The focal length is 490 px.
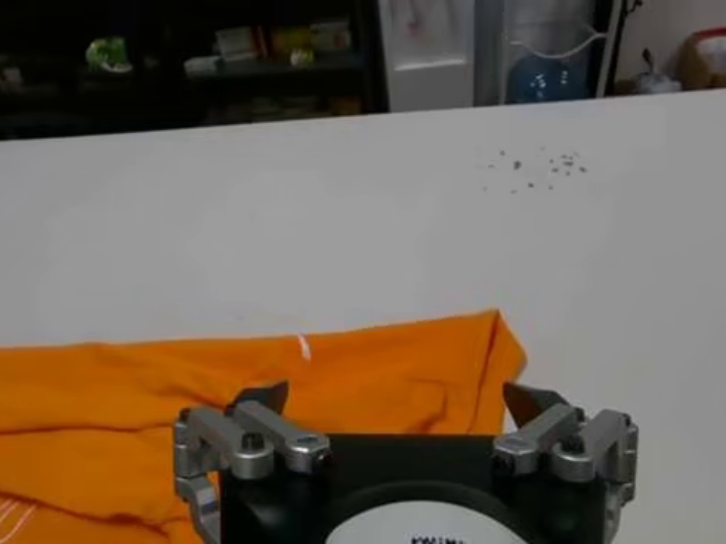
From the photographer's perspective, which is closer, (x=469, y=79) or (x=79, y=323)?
(x=79, y=323)

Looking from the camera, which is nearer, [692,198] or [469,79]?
[692,198]

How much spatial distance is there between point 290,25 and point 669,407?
1.918m

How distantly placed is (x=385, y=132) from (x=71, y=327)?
42.5 cm

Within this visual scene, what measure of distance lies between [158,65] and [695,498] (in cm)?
153.8

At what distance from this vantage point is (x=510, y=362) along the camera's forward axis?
351 millimetres

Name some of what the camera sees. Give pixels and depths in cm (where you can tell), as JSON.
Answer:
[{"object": "counter", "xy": [340, 209], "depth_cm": 52.8}, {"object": "orange T-shirt", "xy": [192, 401]}]

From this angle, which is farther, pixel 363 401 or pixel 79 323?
pixel 79 323

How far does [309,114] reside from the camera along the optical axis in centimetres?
201.3

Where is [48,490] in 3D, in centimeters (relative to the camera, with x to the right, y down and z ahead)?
(-21.2, 14.7, 32.8)

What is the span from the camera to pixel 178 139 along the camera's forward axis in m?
0.711

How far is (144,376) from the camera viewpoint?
39.3 centimetres

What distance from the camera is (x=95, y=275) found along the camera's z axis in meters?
0.505

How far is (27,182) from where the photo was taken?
67.9 centimetres

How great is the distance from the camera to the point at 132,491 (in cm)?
31.8

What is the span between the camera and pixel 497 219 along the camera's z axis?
47.8 cm

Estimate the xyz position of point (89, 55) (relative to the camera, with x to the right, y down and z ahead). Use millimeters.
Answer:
(-1024, -810, 1825)

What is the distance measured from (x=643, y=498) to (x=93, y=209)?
2.063ft
